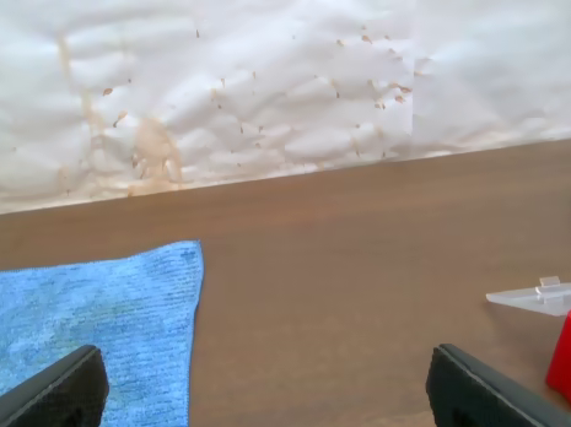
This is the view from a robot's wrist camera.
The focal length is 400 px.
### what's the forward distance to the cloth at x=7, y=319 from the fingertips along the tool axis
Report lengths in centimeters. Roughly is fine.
21

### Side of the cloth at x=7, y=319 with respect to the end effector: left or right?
left

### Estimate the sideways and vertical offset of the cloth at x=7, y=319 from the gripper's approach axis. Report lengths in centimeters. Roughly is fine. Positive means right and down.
-25, 18

